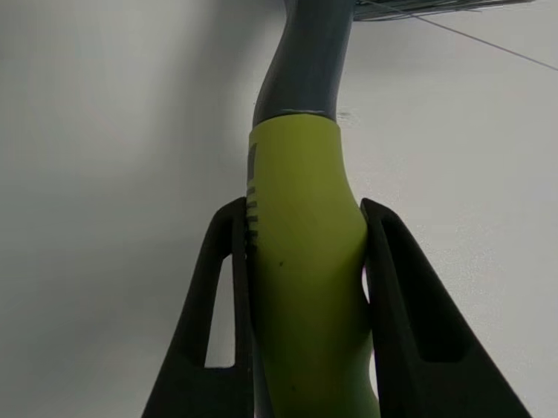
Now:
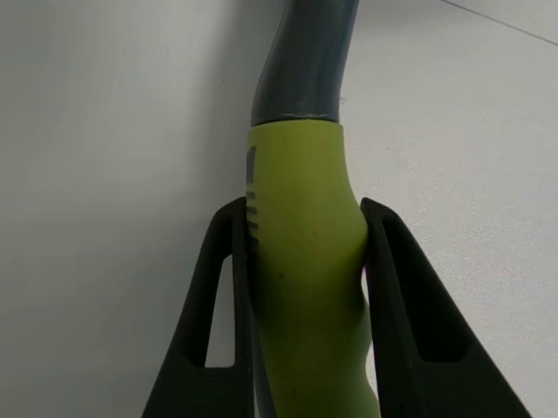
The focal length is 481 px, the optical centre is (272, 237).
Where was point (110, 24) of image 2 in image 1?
[169, 54]
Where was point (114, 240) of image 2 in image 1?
[170, 225]
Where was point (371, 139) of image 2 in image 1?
[374, 147]
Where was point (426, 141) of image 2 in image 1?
[418, 149]
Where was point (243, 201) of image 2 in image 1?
on the gripper
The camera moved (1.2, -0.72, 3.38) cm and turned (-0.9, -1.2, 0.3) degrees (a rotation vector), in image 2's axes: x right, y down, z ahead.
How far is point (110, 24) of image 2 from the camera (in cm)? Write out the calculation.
Same point in image 1: (169, 54)
Lens distortion: small
Without the rotation = (169, 54) rotated by (0.9, 1.2, -0.3) degrees = (178, 47)
Shift in x = 178 − 110 = 68 px
Pixels from centre = 178 − 272 = -94 px
Depth = (focal length × move right − pixels from centre × move ahead) / shift = (481 × 1.2 − (-94) × 3.38) / 68 = (577.2 − (-317.72)) / 68 = 894.92 / 68 = 13.2 cm
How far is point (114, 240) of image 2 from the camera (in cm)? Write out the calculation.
Same point in image 1: (170, 225)
Lens distortion: small
Without the rotation = (170, 225) rotated by (0.9, 1.2, -0.3) degrees = (180, 218)
Shift in x = 180 − 114 = 66 px
Pixels from centre = 180 − 272 = -92 px
Depth = (focal length × move right − pixels from centre × move ahead) / shift = (481 × 1.2 − (-92) × 3.38) / 66 = (577.2 − (-310.96)) / 66 = 888.16 / 66 = 13.5 cm
